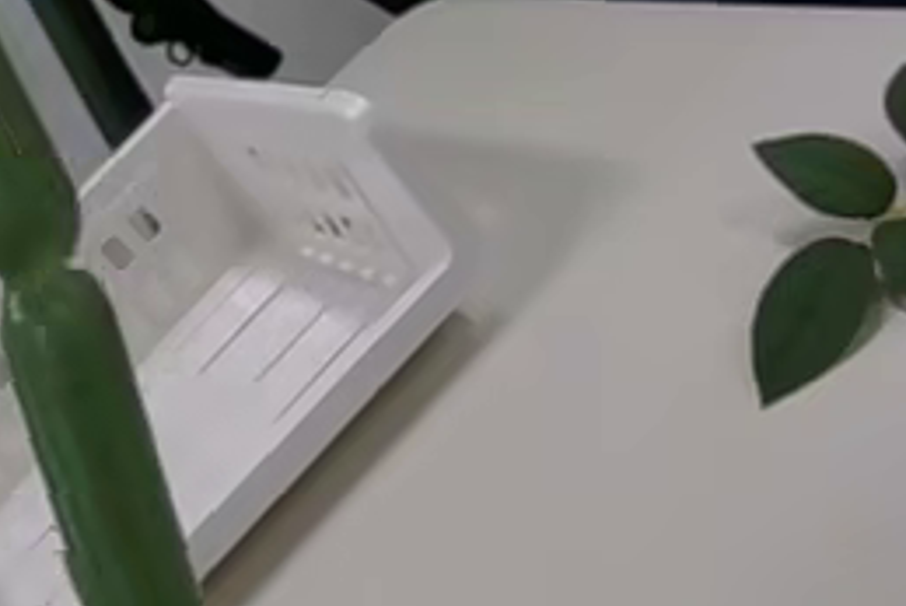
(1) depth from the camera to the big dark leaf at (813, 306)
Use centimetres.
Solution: 52.0cm.
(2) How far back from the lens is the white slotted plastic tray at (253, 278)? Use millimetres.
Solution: 846mm.
